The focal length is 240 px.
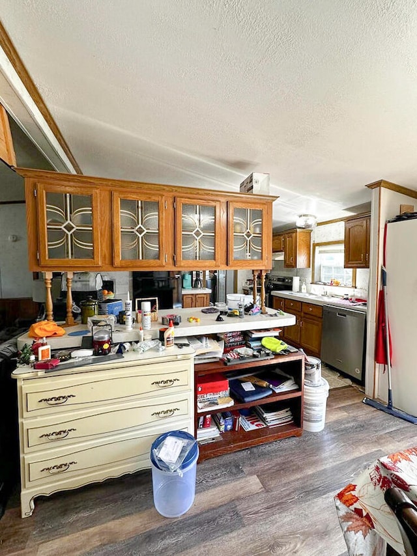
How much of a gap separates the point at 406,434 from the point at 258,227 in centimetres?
233

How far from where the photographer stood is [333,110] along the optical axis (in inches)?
59.7

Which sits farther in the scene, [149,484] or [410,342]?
[410,342]

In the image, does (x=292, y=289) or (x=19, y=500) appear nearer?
(x=19, y=500)

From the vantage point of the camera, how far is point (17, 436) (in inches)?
67.4

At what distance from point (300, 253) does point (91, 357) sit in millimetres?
4164

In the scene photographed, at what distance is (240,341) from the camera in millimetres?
2186

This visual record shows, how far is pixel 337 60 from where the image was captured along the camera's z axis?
116 cm

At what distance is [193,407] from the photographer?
1.75 meters

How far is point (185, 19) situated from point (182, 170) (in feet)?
5.63

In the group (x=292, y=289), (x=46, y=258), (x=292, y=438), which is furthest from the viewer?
(x=292, y=289)

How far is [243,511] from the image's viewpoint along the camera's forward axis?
1486mm

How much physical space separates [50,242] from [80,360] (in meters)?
0.92

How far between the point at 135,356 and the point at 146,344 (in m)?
0.16

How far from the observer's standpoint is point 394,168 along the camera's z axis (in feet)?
7.34

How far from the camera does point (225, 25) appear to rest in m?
1.04

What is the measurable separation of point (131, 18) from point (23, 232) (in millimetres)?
3197

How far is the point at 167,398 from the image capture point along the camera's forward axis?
1.63 metres

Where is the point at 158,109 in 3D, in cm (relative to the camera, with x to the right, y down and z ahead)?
(-35, -118, 165)

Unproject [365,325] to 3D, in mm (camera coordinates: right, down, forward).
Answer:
(1942, 591, 2924)

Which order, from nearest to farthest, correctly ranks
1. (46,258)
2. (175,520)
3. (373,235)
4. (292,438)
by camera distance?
(175,520), (46,258), (292,438), (373,235)

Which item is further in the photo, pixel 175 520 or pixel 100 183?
pixel 100 183

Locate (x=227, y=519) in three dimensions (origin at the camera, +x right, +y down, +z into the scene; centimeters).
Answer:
(12, 147, 144)
